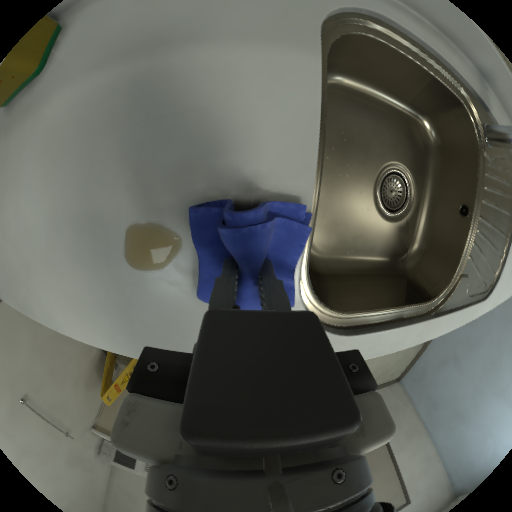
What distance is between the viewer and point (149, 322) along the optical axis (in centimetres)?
21.0

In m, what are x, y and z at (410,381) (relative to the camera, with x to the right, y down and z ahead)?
(2.434, 1.977, 1.877)

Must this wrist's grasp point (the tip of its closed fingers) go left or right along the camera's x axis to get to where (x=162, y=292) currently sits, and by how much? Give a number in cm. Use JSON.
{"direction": "left", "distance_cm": 9.6}

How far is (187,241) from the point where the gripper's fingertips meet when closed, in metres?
0.061

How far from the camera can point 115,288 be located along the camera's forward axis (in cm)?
18.9

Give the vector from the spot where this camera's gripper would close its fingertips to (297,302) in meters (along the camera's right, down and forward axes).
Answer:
(0.053, 0.043, 0.038)

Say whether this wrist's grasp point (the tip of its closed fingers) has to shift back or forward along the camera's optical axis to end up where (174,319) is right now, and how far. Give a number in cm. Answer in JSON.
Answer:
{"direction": "forward", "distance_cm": 4.0}

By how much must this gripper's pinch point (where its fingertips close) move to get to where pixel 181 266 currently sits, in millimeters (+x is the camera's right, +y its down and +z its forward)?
(-67, 2, 14)

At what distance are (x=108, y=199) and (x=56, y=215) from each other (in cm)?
10.3

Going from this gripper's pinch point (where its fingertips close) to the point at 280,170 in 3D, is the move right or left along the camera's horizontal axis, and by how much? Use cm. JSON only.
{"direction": "right", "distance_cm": 2.8}

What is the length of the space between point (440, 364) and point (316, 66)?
3.226 meters

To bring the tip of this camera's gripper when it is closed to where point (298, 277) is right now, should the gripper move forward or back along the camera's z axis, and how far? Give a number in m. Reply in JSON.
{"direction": "forward", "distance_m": 0.026}

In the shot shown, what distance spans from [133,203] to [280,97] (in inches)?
6.51

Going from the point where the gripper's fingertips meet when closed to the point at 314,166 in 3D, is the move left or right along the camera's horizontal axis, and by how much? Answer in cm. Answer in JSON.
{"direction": "right", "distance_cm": 5.9}

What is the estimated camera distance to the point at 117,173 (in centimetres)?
14.1

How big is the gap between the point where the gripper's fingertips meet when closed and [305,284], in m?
0.091

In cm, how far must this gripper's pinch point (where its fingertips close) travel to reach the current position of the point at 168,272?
8.5

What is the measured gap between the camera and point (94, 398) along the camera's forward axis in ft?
3.412

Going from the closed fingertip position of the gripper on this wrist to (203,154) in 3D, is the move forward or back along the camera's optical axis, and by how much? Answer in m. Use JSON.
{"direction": "back", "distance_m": 0.025}

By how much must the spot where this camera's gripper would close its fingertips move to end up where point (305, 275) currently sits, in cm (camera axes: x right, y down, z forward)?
(6.5, 1.4, 5.1)
